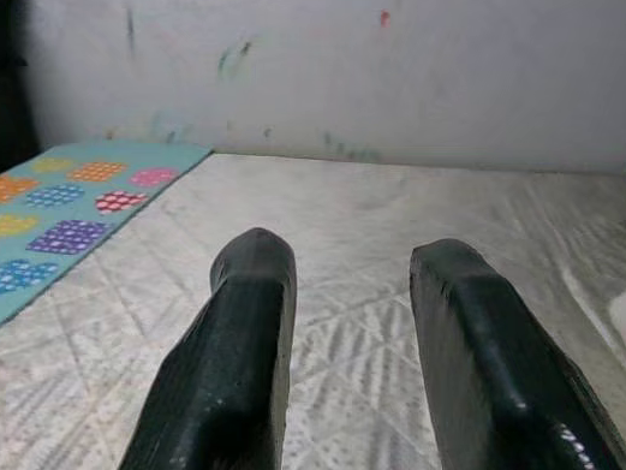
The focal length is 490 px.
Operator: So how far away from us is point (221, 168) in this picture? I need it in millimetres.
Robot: 1362
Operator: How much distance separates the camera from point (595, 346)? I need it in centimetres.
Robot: 71.5
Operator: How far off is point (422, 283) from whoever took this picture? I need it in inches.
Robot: 3.8
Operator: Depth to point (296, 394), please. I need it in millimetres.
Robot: 630
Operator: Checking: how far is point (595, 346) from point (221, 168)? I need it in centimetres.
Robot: 99.1
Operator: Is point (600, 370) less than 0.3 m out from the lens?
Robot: no
